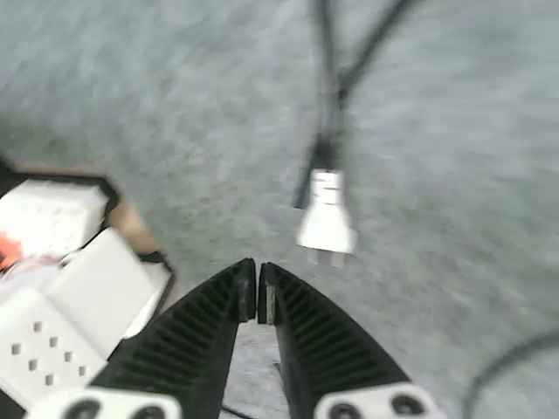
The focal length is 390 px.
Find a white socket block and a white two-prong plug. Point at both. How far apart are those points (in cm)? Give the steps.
White socket block: at (53, 217), depth ≈ 20.4 cm
White two-prong plug: at (325, 230), depth ≈ 17.9 cm
Gap in the image plane ≈ 13.8 cm
Depth gap = 20.4 - 17.9 = 2.5 cm
Straight-line distance = sqrt(gap in the image plane^2 + depth gap^2) = sqrt(13.8^2 + 2.5^2) = 14.0 cm
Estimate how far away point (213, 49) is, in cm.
15.7
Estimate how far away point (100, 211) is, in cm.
20.8
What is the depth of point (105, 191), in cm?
20.7
